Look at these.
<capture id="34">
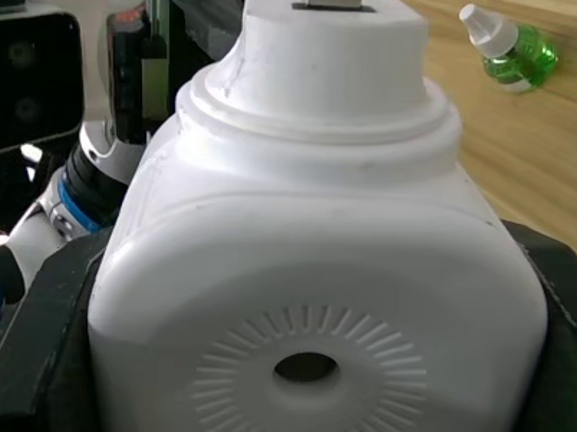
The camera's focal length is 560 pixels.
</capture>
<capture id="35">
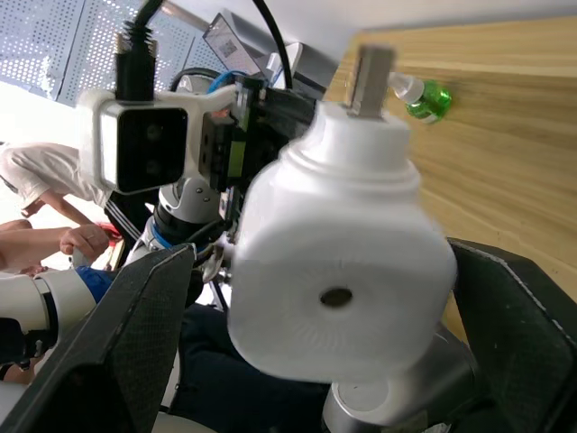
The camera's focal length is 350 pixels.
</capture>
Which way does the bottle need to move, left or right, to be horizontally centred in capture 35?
left
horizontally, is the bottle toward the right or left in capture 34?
right
